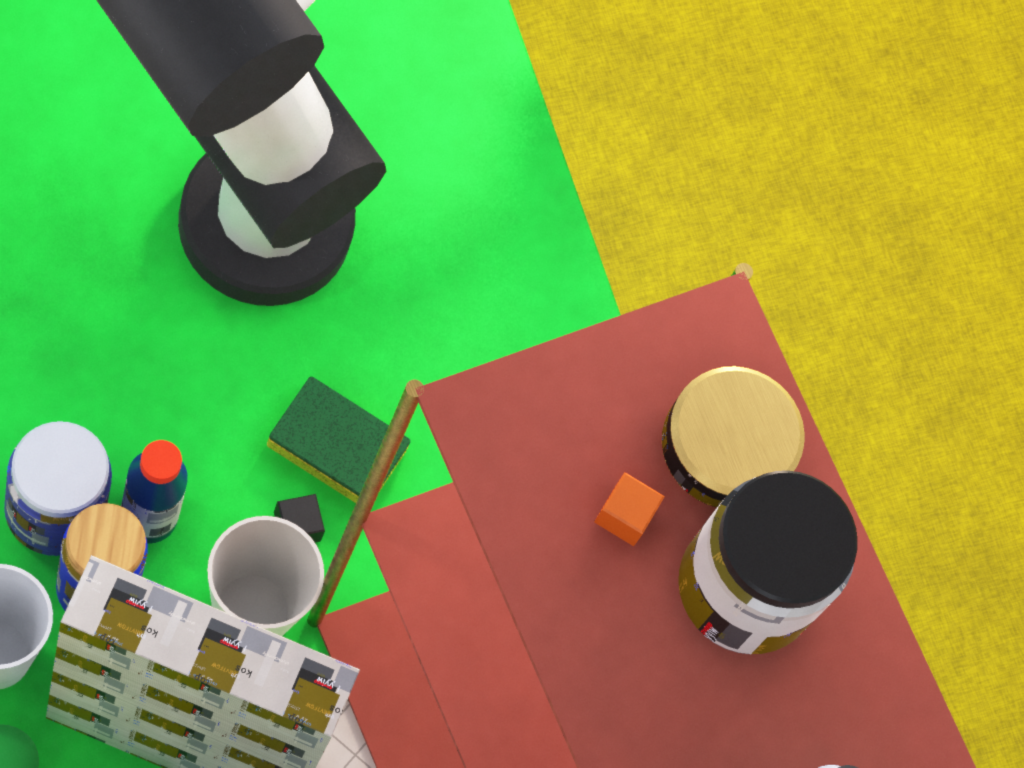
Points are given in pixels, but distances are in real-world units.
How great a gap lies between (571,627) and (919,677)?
22.0 centimetres

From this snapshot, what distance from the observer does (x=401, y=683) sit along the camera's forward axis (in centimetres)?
250.4

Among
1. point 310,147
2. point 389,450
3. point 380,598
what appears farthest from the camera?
point 380,598

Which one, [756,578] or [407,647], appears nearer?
[756,578]

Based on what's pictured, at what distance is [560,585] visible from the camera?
1978 millimetres

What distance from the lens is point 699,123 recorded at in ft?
11.148

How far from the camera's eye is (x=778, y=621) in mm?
1907

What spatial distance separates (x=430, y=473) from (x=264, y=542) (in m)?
0.176

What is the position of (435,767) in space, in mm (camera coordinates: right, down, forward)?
(-59, 295, 2486)

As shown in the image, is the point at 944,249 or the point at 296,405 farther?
the point at 944,249

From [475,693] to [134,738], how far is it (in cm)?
31.5

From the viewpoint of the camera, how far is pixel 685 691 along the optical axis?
1969 mm

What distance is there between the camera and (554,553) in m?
1.984

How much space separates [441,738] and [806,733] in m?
0.574

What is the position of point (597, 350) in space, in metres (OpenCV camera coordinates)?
(0.054, -0.021, 2.034)

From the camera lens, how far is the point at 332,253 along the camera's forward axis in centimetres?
258.1

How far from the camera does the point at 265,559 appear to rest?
248.4cm
